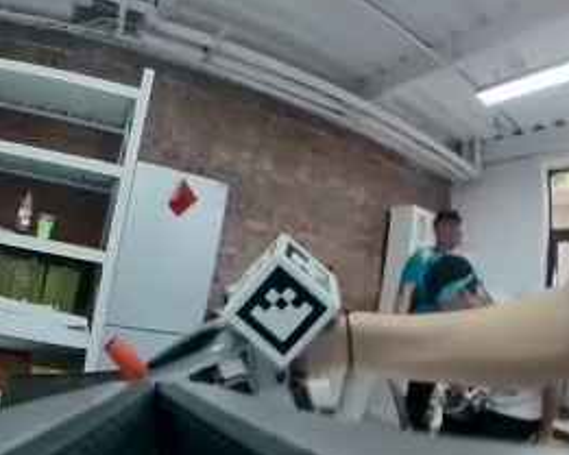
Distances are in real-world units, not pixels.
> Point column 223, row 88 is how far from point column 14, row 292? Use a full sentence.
Point column 223, row 88 lies at a distance from point column 14, row 292 of about 2.12m.
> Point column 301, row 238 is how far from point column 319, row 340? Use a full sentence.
Point column 301, row 238 lies at a distance from point column 319, row 340 of about 2.54m.
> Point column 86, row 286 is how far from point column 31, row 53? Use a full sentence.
Point column 86, row 286 lies at a distance from point column 31, row 53 of about 1.70m.
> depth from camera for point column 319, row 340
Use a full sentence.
From the lens, point column 319, row 340 is about 0.33m away.
